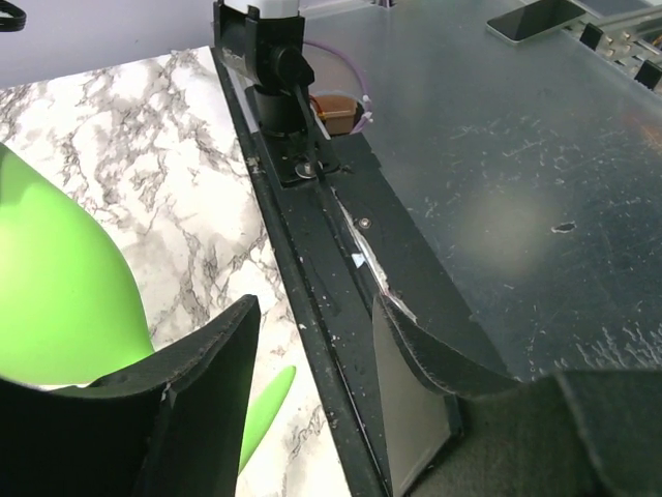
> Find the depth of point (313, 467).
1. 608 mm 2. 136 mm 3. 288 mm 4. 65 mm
3.
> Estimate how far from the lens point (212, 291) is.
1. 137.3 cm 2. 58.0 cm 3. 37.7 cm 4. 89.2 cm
3.
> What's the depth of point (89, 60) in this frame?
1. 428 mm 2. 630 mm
2.
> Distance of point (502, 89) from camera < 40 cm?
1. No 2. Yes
1.
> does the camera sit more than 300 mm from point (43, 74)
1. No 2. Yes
2.
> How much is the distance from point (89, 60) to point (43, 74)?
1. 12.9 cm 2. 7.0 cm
2.
